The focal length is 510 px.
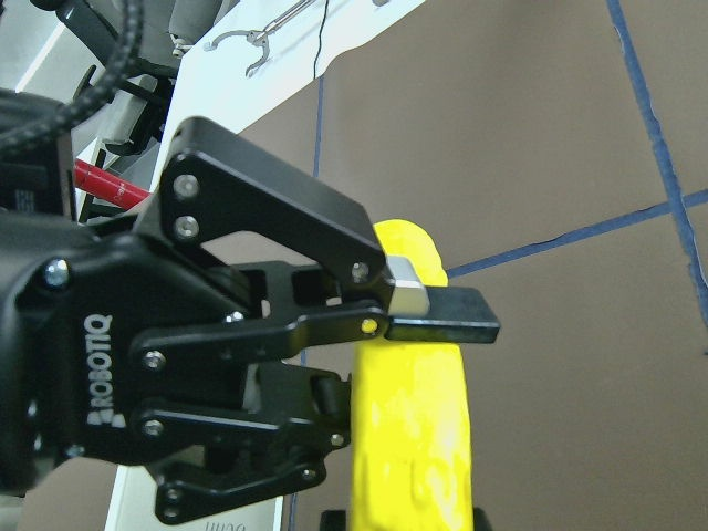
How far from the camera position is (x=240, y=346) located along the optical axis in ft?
0.44

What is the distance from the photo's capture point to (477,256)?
0.48 m

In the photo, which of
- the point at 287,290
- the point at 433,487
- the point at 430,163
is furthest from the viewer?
the point at 430,163

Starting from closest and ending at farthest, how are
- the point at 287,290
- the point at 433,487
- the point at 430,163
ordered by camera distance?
the point at 433,487 → the point at 287,290 → the point at 430,163

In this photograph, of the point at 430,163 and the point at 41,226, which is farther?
the point at 430,163

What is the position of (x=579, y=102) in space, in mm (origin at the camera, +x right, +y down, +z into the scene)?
(203, -147, 463)

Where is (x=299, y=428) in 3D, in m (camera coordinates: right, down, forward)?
(-0.017, 0.050, 0.154)

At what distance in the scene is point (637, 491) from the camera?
1.089 feet

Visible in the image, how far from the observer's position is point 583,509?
35.0cm

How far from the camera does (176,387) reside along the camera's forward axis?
0.454 ft

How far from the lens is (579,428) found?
0.37 meters

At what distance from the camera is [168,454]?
0.481 feet

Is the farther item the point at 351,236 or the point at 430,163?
the point at 430,163

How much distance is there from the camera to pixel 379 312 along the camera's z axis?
13.8 centimetres

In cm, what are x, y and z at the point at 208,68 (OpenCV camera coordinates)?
(-40.8, -54.5, 142.2)

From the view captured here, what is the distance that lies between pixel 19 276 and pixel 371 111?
0.60 metres

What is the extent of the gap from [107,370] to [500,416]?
1.133 feet

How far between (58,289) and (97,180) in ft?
4.03

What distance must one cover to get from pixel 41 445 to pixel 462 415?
11.0 centimetres

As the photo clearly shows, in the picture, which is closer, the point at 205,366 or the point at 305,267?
the point at 205,366

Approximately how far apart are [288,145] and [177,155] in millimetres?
697

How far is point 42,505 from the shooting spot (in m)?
0.94

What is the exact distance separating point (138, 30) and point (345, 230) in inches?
2.87
